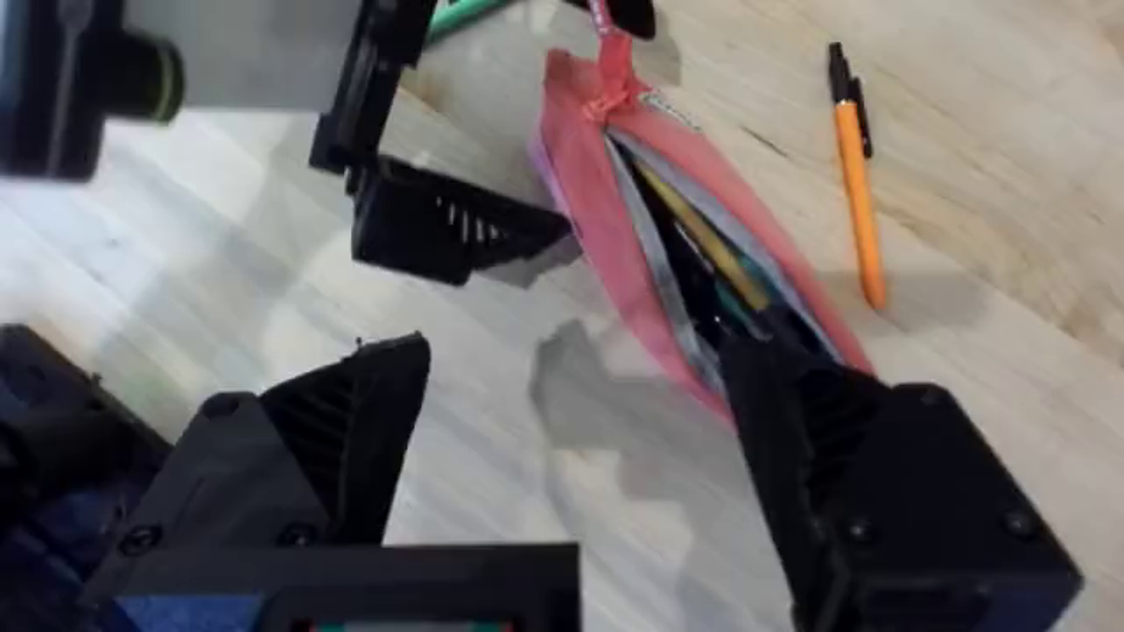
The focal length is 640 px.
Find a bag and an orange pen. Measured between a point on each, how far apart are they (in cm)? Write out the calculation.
Bag: at (705, 271), depth: about 33.5 cm
Orange pen: at (852, 130), depth: about 34.3 cm
Gap in the image plane: about 11.0 cm
Depth gap = 34.3 - 33.5 = 0.8 cm
Total distance = sqrt(gap in the image plane^2 + depth gap^2) = sqrt(11.0^2 + 0.8^2) = 11.0 cm
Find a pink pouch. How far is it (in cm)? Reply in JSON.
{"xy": [603, 106], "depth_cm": 28.3}
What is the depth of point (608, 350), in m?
0.380
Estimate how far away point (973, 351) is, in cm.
34.4
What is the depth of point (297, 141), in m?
0.414
